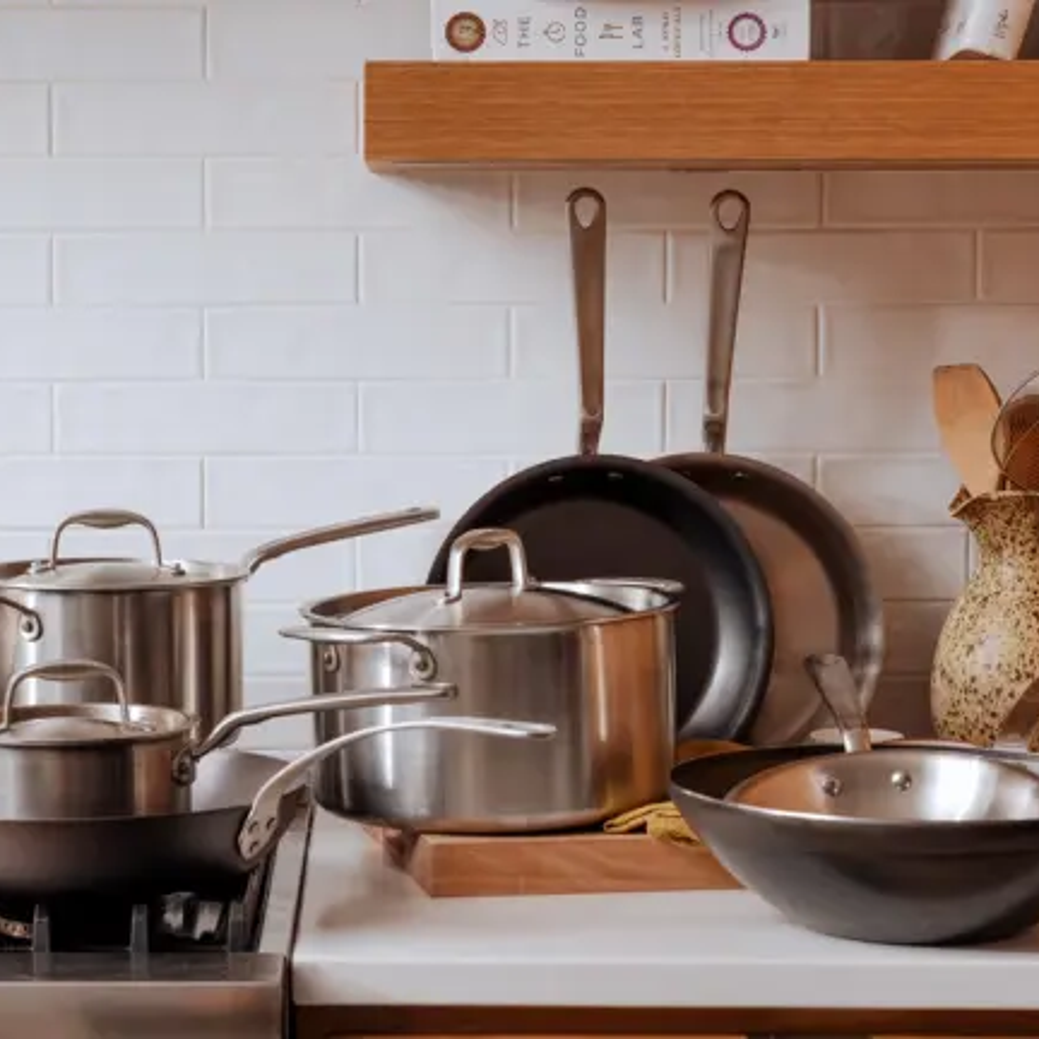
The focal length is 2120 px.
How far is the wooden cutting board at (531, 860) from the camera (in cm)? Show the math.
Edge pixels: (388, 862), (724, 867)
Real span parallel to the image plane ≈ 27.0 cm
Apparent span = √((724 - 388)² + (867 - 862)²) = 336 px
Depth = focal length × real span / apparent span = 2120 × 27.0 / 336 = 170.4 cm
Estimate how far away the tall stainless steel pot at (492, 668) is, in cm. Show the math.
Edge pixels: (280, 631), (675, 631)
Real span parallel to the image plane ≈ 31.7 cm
Apparent span = 675 - 280 = 395 px
Depth = focal length × real span / apparent span = 2120 × 31.7 / 395 = 170.1 cm
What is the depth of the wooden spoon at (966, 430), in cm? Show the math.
Edge pixels: (963, 362), (974, 496)
Real span parallel to the image plane ≈ 13.3 cm
Apparent span = √((974 - 963)² + (496 - 362)²) = 134 px
Depth = focal length × real span / apparent span = 2120 × 13.3 / 134 = 210.4 cm
